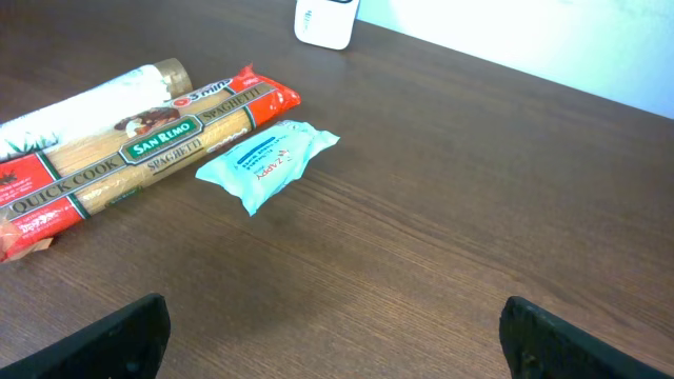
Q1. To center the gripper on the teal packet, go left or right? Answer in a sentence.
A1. To bring the tool in line with the teal packet, nudge it left.

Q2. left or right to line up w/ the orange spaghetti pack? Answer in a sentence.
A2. In the photo, the orange spaghetti pack is found to the left of the gripper.

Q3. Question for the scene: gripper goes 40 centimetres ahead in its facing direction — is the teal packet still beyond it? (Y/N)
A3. N.

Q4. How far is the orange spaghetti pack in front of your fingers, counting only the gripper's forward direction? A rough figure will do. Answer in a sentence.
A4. In the gripper's forward direction, the gap from the tips to the orange spaghetti pack measures 19 centimetres.

